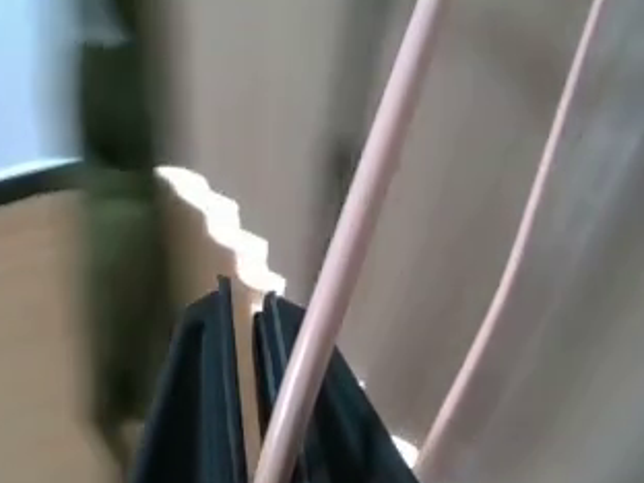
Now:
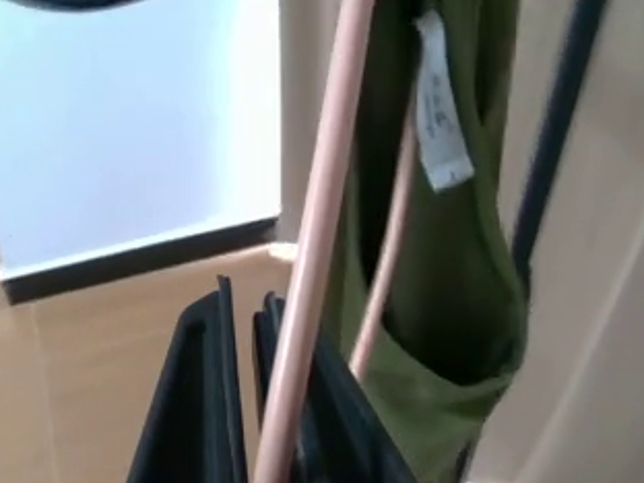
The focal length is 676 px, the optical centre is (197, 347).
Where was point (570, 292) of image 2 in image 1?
[398, 187]
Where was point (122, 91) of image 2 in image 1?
out of view
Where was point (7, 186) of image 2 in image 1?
out of view
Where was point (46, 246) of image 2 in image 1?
out of view
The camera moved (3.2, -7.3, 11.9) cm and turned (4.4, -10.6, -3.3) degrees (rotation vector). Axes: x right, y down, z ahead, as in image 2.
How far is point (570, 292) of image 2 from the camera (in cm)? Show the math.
Match in image 1: (398, 187)
Lens distortion: small
With the camera's turn undone = (398, 187) rotated by (-4.4, 10.6, 3.3) degrees = (548, 247)
Parallax in y = 247 − 292 = -45 px
Pixels from centre = 247 − 347 = -100 px
Depth = (focal length × move down − pixels from centre × move ahead) / parallax = (676 × (-7.3) − (-100) × 11.9) / (-45) = (-4934.8 − (-1190)) / (-45) = -3744.8 / (-45) = 83.2 cm
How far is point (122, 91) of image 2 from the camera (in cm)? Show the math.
Match in image 1: out of view, so can't triangulate
Depth by eye ≈ 160.5 cm
